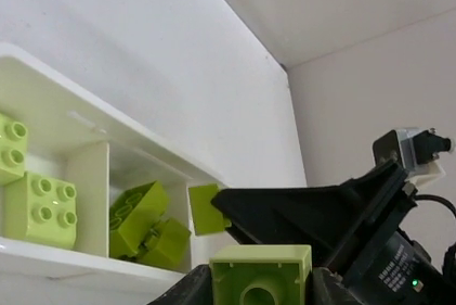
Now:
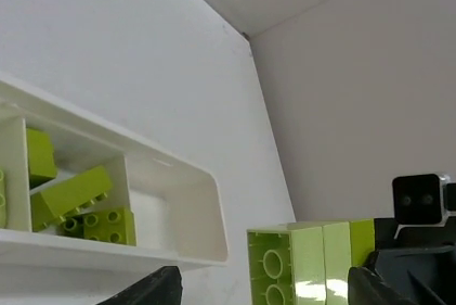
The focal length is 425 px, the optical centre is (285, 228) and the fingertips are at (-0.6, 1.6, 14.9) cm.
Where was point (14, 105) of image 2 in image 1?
[102, 131]
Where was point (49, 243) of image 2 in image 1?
[111, 266]
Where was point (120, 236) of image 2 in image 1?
[174, 260]
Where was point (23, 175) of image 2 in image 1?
[104, 200]
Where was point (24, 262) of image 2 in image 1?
[85, 282]
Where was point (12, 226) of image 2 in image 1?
[84, 248]
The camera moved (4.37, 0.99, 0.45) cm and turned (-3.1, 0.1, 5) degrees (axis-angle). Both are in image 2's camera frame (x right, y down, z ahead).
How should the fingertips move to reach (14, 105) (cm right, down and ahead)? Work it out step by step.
Match in image 1: (102, 131)
Lens distortion: small
With the camera's turn undone = (102, 131) rotated by (3.1, -0.1, -5) degrees = (90, 123)
Disparity in x = 90 - 14 = 76 px
Pixels from centre = 90 - 285 = -195 px
Depth = (focal length * move right - pixels from centre * move ahead) / disparity = (425 * 4.37 - (-195) * 0.45) / 76 = (1857.25 - (-87.75)) / 76 = 1945 / 76 = 25.6 cm
Right of the camera: about -16.5 cm
Down from the camera: about -7.5 cm
Offset = (right, down, depth) - fingertips = (-16.5, -7.5, 25.6) - (-0.6, 1.6, 14.9) = (-15.9, -9.1, 10.7) cm
If I closed now, would that point be between the fingertips? no
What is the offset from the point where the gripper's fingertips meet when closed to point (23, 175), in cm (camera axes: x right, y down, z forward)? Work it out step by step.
Match in image 1: (104, 200)
Lens distortion: small
With the camera's turn undone = (104, 200) rotated by (3.1, -0.1, -5) degrees = (100, 193)
Disparity in x = 100 - 23 = 77 px
Pixels from centre = 100 - 285 = -185 px
Depth = (focal length * move right - pixels from centre * move ahead) / disparity = (425 * 4.37 - (-185) * 0.45) / 77 = (1857.25 - (-83.25)) / 77 = 1940.5 / 77 = 25.2 cm
Right of the camera: about -15.8 cm
Down from the camera: about -3.2 cm
Offset = (right, down, depth) - fingertips = (-15.8, -3.2, 25.2) - (-0.6, 1.6, 14.9) = (-15.2, -4.8, 10.3) cm
If I closed now, would that point be between the fingertips? no
